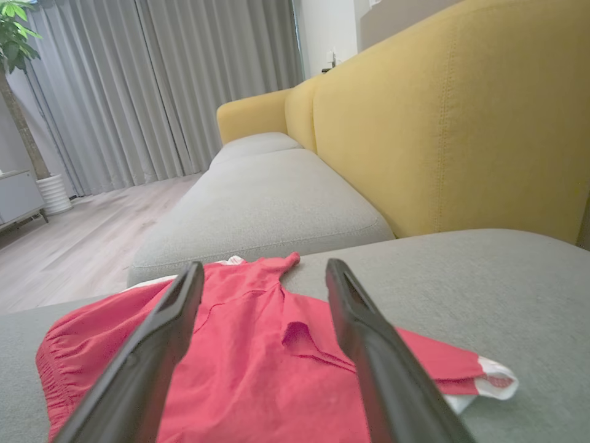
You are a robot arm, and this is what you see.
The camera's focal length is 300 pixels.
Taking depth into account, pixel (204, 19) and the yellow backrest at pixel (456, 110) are 11.2 feet apart.
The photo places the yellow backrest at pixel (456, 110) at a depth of 1.7 feet.
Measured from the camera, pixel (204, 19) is 10.2 feet away.
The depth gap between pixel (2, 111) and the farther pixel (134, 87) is 2.0 feet.
